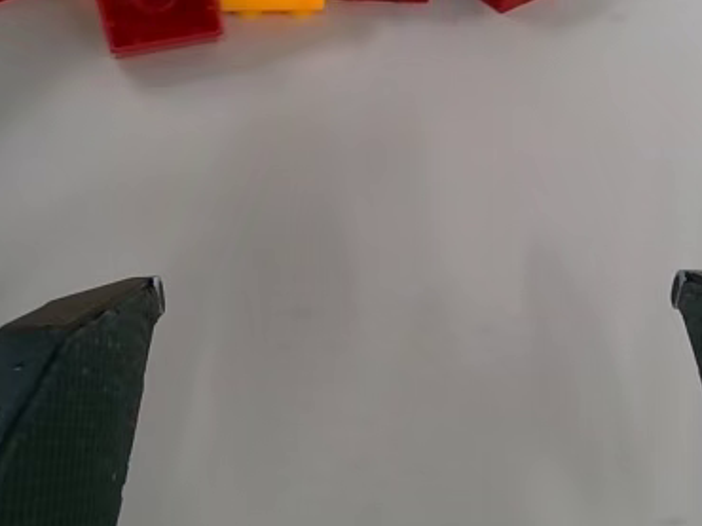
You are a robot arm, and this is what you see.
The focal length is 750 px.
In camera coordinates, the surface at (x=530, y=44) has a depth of 9.1 inches.
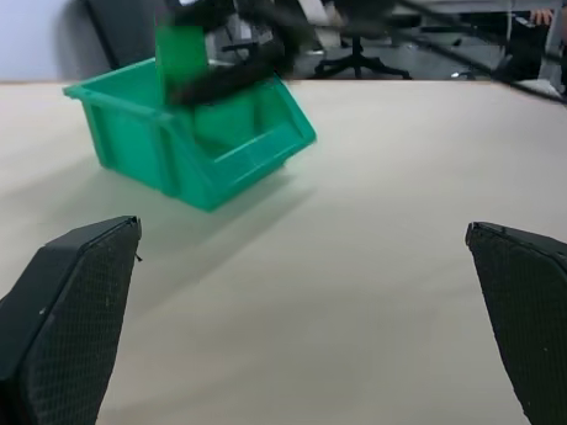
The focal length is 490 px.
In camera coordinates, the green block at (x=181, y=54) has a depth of 12.4 inches.
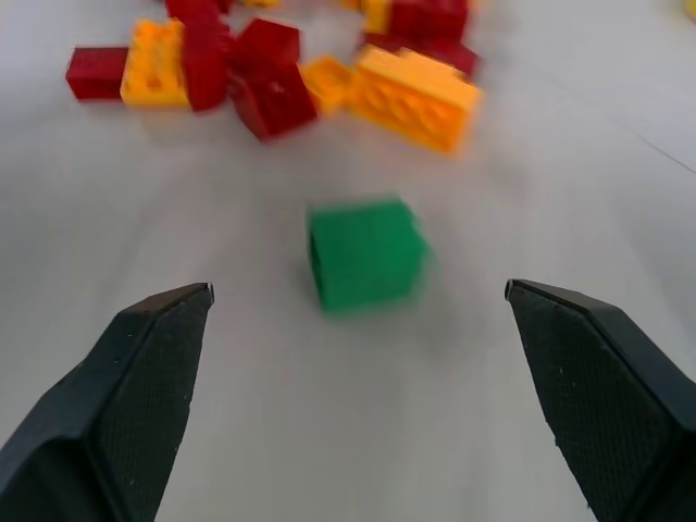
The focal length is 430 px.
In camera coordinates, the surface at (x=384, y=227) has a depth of 6.3 inches.
